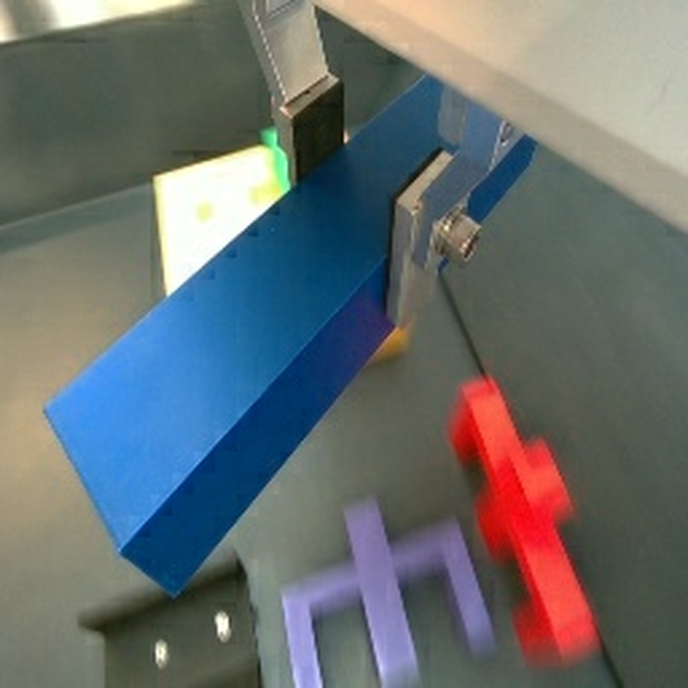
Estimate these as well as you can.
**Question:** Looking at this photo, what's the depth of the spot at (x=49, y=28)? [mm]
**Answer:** Maybe 466 mm.

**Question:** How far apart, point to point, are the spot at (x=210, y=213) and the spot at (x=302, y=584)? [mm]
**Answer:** My estimate is 316 mm.

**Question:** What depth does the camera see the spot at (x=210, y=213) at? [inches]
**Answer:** About 19.0 in.

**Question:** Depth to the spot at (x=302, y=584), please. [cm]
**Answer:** It's roughly 36.8 cm from the lens.

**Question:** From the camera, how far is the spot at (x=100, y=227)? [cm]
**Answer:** Somewhere near 54.6 cm.

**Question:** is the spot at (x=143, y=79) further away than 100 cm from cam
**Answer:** No

